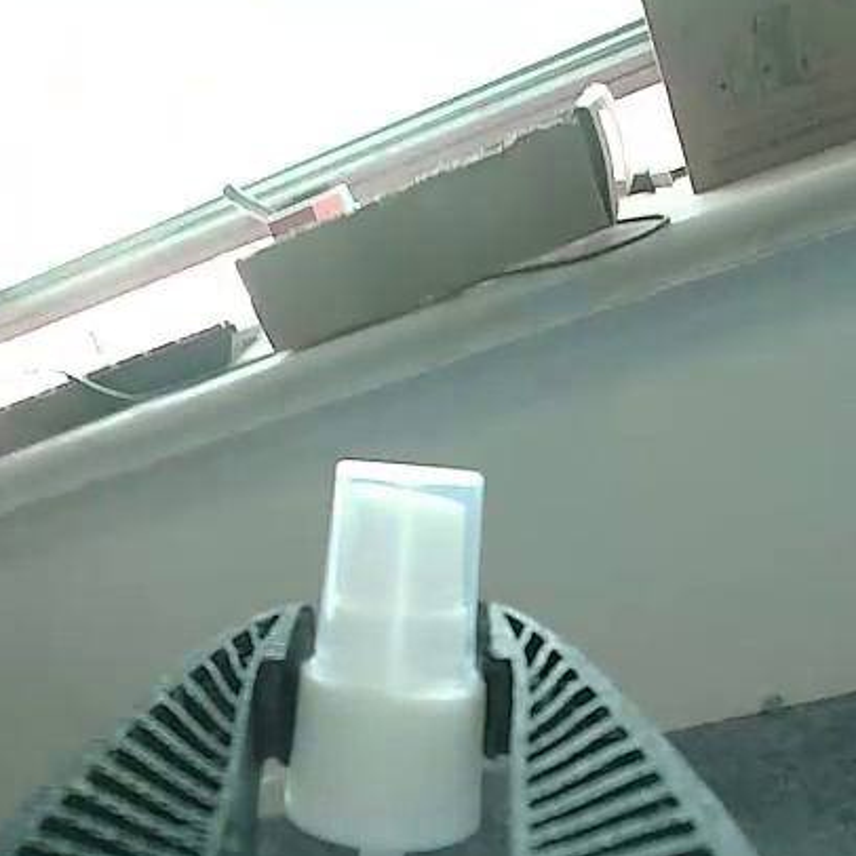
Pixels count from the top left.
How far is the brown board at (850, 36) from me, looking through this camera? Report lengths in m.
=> About 0.40 m.
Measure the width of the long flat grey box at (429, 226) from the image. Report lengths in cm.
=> Just about 5 cm.
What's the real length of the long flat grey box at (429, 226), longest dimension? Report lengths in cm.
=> Roughly 17 cm at its longest.
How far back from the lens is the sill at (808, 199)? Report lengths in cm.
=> Its depth is about 39 cm.
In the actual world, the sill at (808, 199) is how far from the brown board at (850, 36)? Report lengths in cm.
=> Straight line: 8 cm.
